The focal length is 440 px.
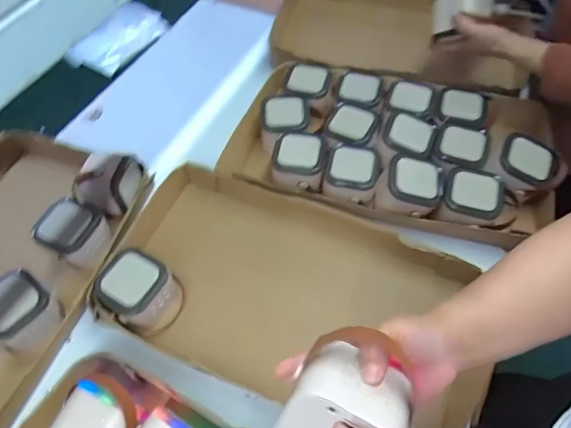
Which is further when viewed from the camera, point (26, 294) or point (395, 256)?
point (395, 256)

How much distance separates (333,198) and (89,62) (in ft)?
2.140

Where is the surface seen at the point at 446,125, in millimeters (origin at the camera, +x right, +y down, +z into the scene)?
(280, -154, 765)

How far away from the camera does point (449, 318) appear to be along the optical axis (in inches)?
14.24

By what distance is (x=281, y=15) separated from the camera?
101.0 centimetres

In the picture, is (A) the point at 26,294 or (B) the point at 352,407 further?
(A) the point at 26,294

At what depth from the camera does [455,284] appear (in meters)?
0.663

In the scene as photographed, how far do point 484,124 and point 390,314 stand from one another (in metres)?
0.385

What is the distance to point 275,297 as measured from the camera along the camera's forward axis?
69.7 cm

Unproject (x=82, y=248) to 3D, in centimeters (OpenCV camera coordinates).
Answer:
(-30.4, 5.2, 65.8)

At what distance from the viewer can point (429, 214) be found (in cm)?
67.9

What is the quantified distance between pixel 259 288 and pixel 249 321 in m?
0.053

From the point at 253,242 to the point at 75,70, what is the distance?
0.634 metres

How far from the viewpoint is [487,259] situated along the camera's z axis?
715 millimetres

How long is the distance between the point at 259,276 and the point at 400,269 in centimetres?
22.2

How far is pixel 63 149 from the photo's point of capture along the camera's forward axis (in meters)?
0.785

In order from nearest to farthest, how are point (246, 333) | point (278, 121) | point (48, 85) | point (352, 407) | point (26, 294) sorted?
point (352, 407) → point (26, 294) → point (246, 333) → point (278, 121) → point (48, 85)

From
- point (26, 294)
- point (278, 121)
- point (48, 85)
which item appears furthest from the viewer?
point (48, 85)

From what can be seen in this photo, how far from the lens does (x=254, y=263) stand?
2.289 feet

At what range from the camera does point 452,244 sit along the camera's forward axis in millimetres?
727

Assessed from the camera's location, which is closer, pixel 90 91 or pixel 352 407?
pixel 352 407

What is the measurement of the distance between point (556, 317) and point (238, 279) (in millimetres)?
443

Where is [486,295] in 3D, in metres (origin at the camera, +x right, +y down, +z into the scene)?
(0.173, 0.070, 0.377)
